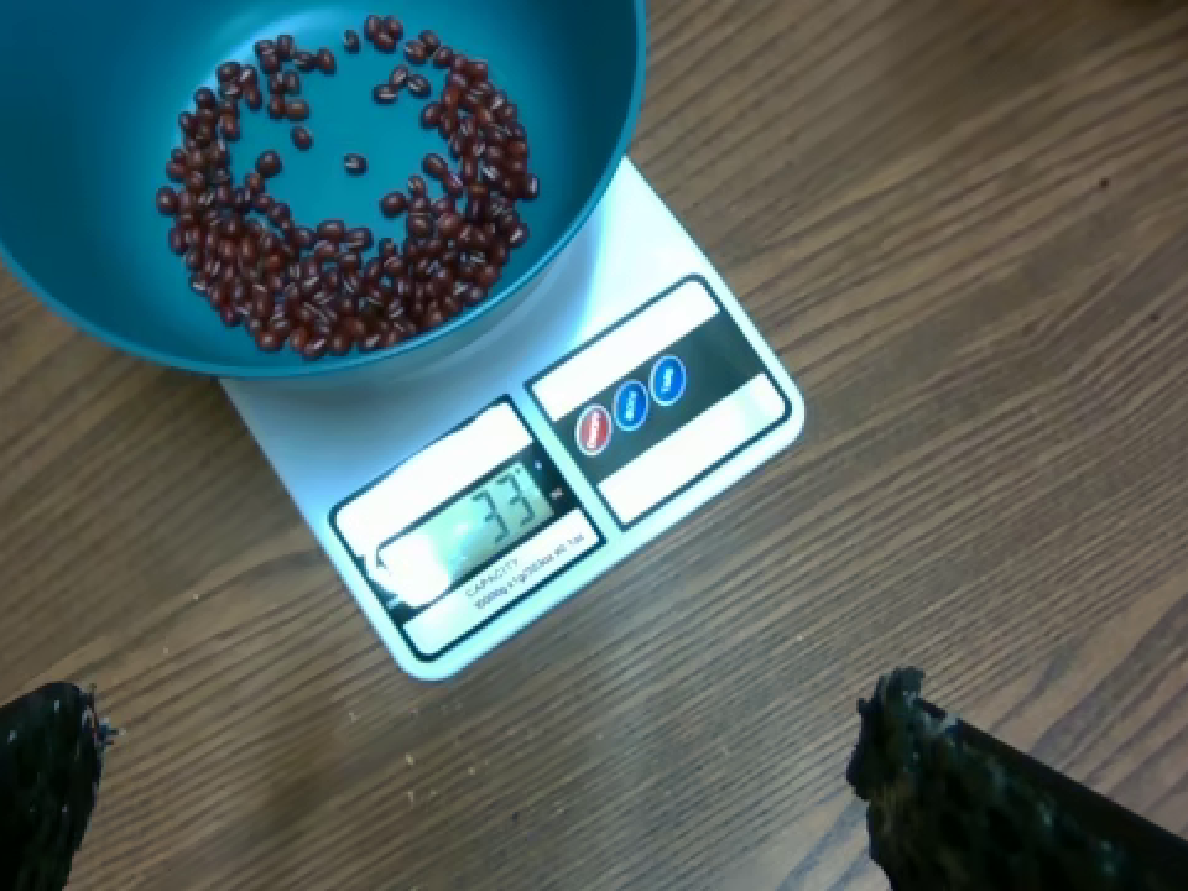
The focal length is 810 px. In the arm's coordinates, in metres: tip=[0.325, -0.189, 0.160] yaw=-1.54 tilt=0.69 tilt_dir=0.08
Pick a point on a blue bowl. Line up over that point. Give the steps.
Blue bowl: at (73, 75)
Spot straight below the gripper: (508, 675)
Error right in the image ≈ -0.121 m
Error up in the image ≈ 0.162 m
Image right, in the arm's axes = (cos(yaw), sin(yaw)) = (cos(-1.54), sin(-1.54)) = (0.031, -1.000)
Image up, in the arm's axes = (-sin(yaw), cos(yaw)) = (1.000, 0.031)
Move = error right * image right + error up * image up = -0.121 * (0.031, -1.000) + 0.162 * (1.000, 0.031) = (0.158, 0.126) m
Target = tip + move = (0.325, -0.189) + (0.158, 0.126) = (0.483, -0.063) m
Distance to move = sqrt(0.158^2 + 0.126^2) = 0.202 m
Lined up to begin with (within 0.02 m)? 0.202 >= 0.02, so no
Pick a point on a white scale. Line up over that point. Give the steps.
White scale: at (491, 461)
Spot straight below the gripper: (508, 675)
Error right in the image ≈ -0.005 m
Error up in the image ≈ 0.065 m
Image right, in the arm's axes = (cos(yaw), sin(yaw)) = (cos(-1.54), sin(-1.54)) = (0.031, -1.000)
Image up, in the arm's axes = (-sin(yaw), cos(yaw)) = (1.000, 0.031)
Move = error right * image right + error up * image up = -0.005 * (0.031, -1.000) + 0.065 * (1.000, 0.031) = (0.065, 0.007) m
Target = tip + move = (0.325, -0.189) + (0.065, 0.007) = (0.390, -0.182) m
Distance to move = sqrt(0.065^2 + 0.007^2) = 0.065 m
Lined up to begin with (within 0.02 m)? 0.065 >= 0.02, so no
